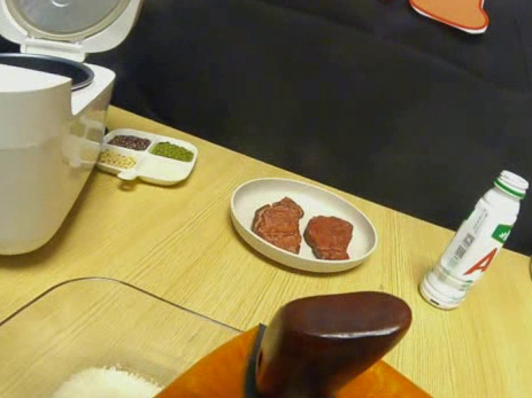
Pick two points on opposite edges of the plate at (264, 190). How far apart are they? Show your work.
True size ≈ 20.7 cm
Opposite edges: (230, 205), (375, 247)
Size in pixels = √((375 - 230)² + (247 - 205)²) = 151 px
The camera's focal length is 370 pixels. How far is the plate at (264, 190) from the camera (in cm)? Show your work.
Depth = focal length · true size / size in pixels = 370 · 20.7 / 151 = 50.7 cm
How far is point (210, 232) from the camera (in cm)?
44.8
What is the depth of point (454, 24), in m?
0.567
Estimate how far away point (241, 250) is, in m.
0.427
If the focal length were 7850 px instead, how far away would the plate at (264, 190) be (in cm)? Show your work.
Depth = focal length · true size / size in pixels = 7850 · 20.7 / 151 = 1076.1 cm
